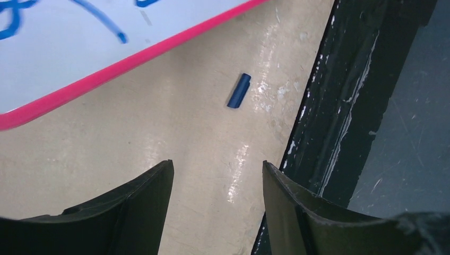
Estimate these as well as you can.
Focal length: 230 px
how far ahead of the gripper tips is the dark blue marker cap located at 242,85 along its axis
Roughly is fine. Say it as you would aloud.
one hundred thirty millimetres

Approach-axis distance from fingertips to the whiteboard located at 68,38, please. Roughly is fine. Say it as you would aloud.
eighteen millimetres

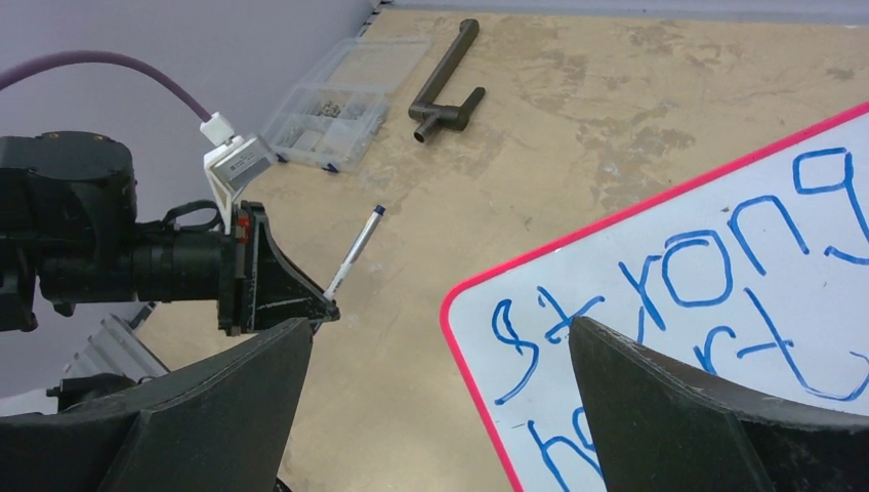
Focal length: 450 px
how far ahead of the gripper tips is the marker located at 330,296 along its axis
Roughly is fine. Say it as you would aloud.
one hundred sixty-seven millimetres

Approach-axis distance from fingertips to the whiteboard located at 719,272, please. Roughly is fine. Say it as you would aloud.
eighty-eight millimetres

